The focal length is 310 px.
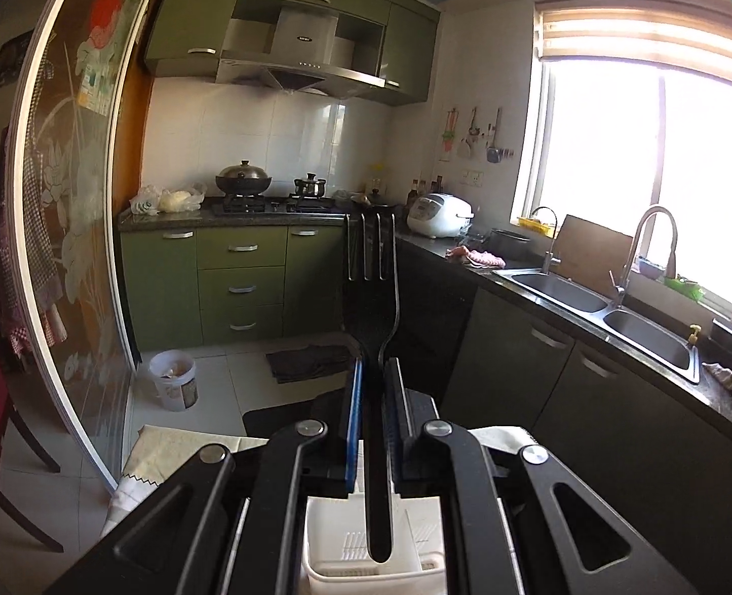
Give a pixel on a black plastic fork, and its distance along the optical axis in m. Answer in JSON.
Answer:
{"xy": [372, 285], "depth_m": 0.133}

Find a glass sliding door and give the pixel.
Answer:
(70, 264)

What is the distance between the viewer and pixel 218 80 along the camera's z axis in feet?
4.467

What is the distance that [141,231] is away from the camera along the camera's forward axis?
1.140m

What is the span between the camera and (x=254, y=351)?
172.8 cm

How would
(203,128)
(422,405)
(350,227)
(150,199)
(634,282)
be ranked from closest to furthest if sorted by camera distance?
(422,405)
(350,227)
(634,282)
(150,199)
(203,128)

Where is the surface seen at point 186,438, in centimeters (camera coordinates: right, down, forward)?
(-24.4, 19.2, 34.2)

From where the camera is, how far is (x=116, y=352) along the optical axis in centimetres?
105.3

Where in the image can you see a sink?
[595,305]

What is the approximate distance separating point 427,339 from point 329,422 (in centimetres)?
121.6

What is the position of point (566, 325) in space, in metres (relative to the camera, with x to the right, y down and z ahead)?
(0.544, 0.079, 0.723)

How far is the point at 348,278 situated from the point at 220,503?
10.1 cm

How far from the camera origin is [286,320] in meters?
1.734

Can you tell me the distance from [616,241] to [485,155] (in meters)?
0.878

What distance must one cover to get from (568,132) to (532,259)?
71.4 centimetres

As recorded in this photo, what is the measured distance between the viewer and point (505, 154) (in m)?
1.410

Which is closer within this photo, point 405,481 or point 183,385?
point 405,481

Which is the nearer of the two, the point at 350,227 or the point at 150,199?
the point at 350,227

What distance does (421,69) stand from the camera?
161.6 centimetres

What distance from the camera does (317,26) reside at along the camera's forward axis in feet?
4.208

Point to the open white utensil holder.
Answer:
(374,573)
